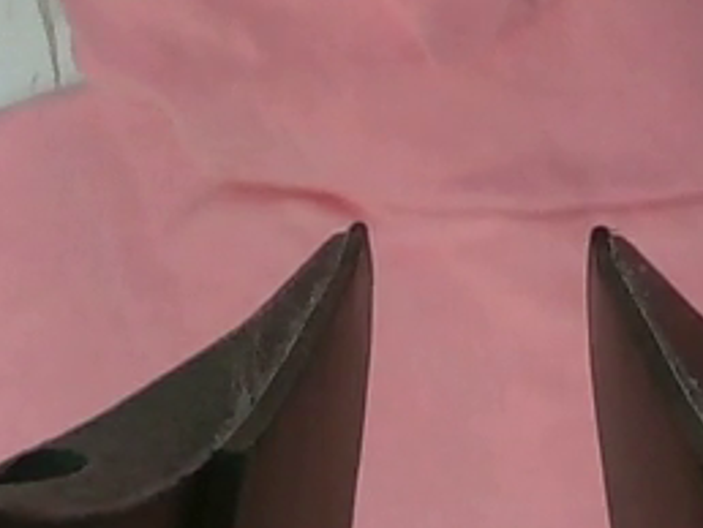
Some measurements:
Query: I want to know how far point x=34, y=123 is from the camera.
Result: About 297 mm.
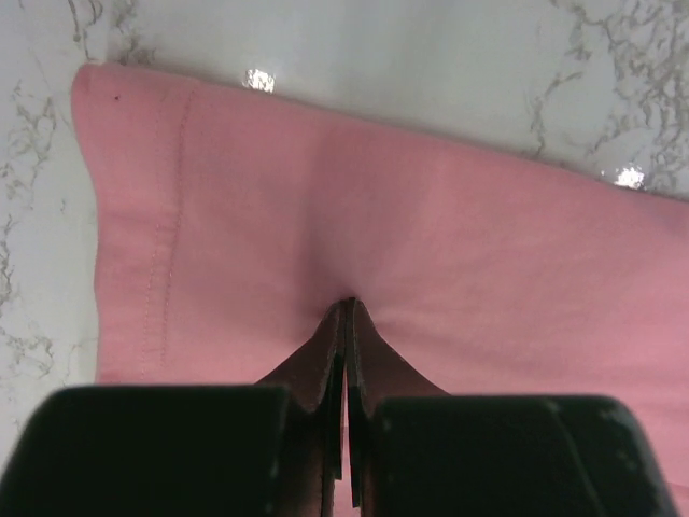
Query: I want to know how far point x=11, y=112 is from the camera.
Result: About 121 mm.
